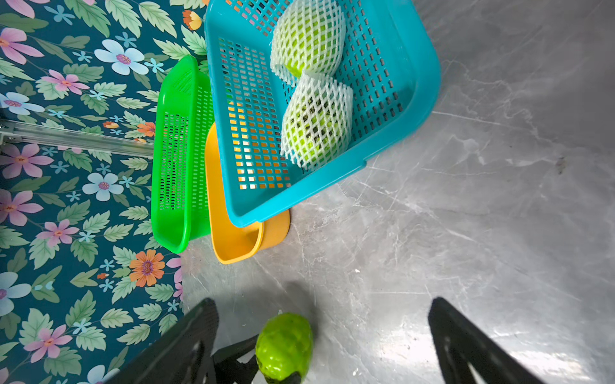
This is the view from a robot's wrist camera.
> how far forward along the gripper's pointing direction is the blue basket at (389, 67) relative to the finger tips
Approximately 21.8 centimetres.
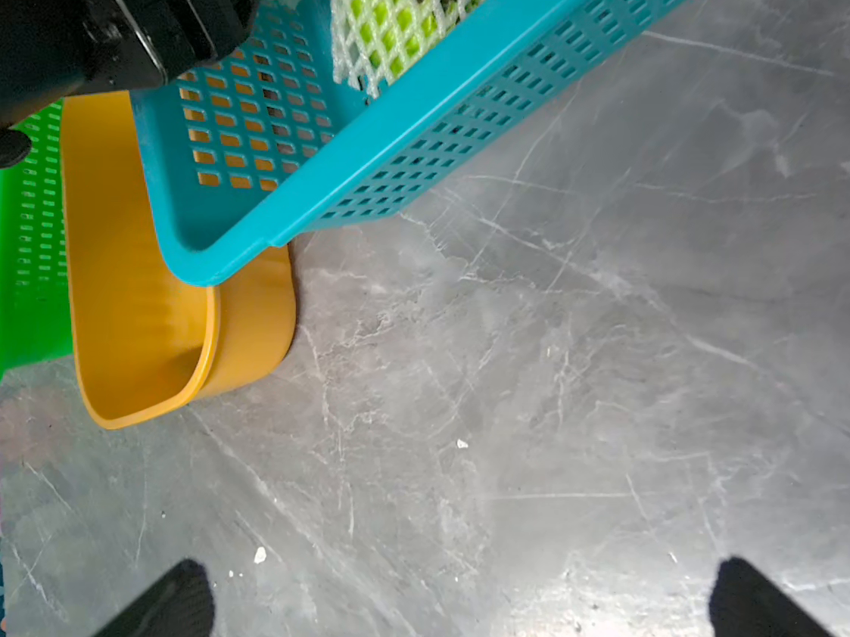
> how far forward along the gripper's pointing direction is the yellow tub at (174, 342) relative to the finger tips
Approximately 26.3 centimetres.
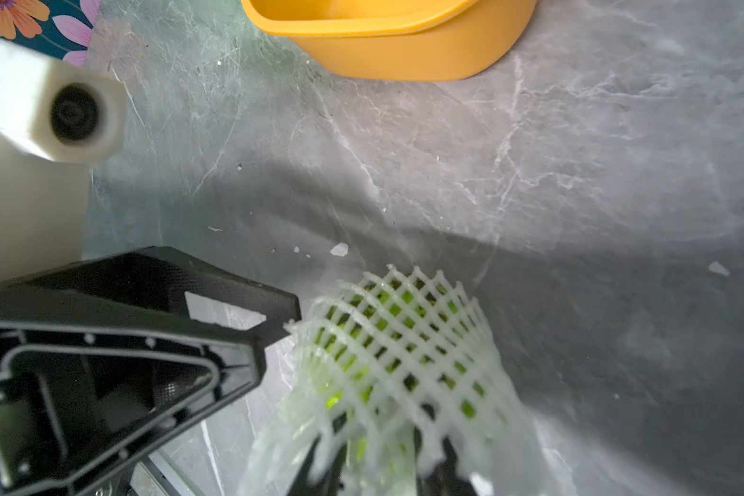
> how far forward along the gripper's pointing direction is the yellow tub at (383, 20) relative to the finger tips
Approximately 9.3 centimetres.
